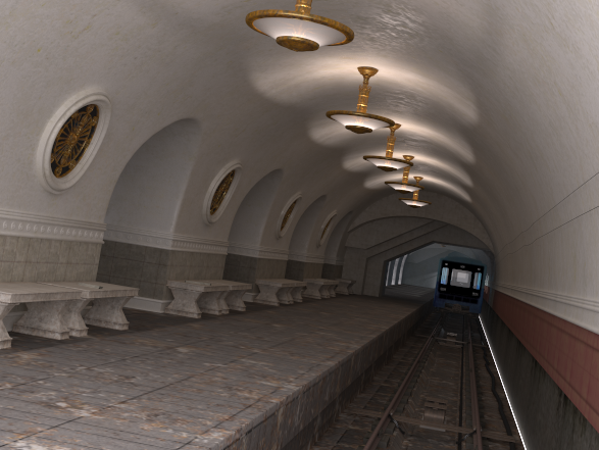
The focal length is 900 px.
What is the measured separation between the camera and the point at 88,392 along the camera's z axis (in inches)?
266

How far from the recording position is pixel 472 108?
12.5 meters

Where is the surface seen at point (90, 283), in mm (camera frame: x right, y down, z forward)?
(-2483, 686, 10871)

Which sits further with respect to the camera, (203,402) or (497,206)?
(497,206)

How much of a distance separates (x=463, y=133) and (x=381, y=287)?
66.1 ft

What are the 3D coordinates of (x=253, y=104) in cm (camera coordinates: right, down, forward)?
(-70, -184, 1376)

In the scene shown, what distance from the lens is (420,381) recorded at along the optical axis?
19.2 m

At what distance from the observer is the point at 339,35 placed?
8055 mm

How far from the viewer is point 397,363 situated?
21582mm

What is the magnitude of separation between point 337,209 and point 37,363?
2028 cm

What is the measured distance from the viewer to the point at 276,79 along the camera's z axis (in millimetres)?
13036

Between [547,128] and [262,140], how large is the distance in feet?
25.6

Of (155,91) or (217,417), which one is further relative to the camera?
(155,91)

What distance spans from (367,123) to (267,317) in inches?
193

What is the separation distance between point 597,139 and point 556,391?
453 cm

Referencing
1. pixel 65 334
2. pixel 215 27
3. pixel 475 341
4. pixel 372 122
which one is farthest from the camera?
pixel 475 341

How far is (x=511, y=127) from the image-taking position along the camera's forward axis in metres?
10.9

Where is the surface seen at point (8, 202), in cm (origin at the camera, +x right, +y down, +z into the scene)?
(-287, -23, 901)

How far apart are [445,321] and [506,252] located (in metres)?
21.0

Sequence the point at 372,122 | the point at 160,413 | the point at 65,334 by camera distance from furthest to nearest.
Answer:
the point at 372,122, the point at 65,334, the point at 160,413

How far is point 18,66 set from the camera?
26.8 feet

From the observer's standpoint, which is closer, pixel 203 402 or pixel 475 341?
pixel 203 402

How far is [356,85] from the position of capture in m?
14.2
